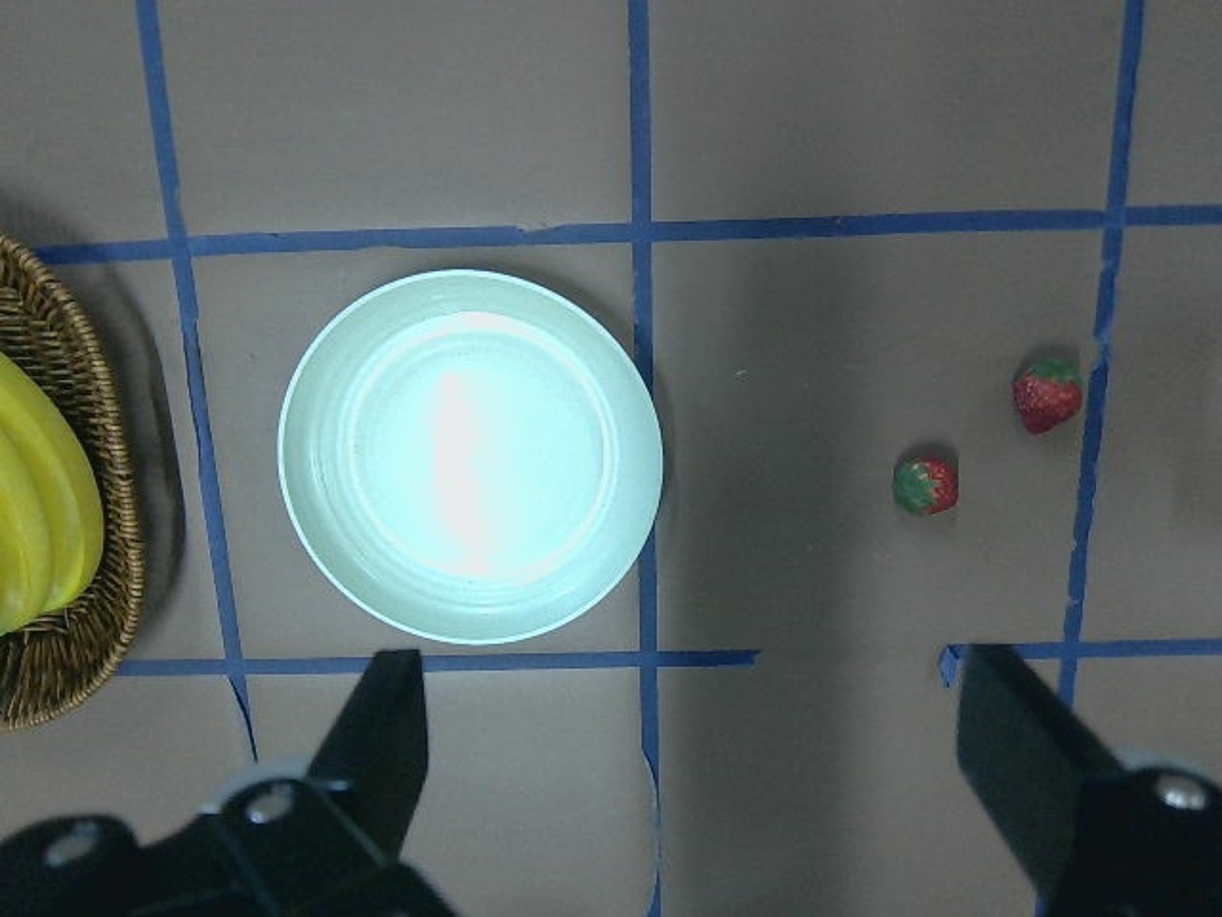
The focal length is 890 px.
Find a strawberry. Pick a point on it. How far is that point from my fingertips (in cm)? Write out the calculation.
Where the fingertips would meet: pixel (690, 671), depth ~ 15.9 cm
Strawberry: pixel (1051, 383), depth ~ 44.0 cm
Forward = object depth - fingertip depth = 44.0 - 15.9 = 28.1 cm
Right of the fingertips ~ 19.8 cm
Down from the fingertips ~ -7.4 cm
Total distance = sqrt(forward**2 + right**2 + down**2) = sqrt(28.1**2 + 19.8**2 + (-7.4)**2) = 35.2 cm
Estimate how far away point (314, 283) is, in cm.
45.7
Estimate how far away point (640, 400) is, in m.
0.45
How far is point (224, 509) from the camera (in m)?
0.49
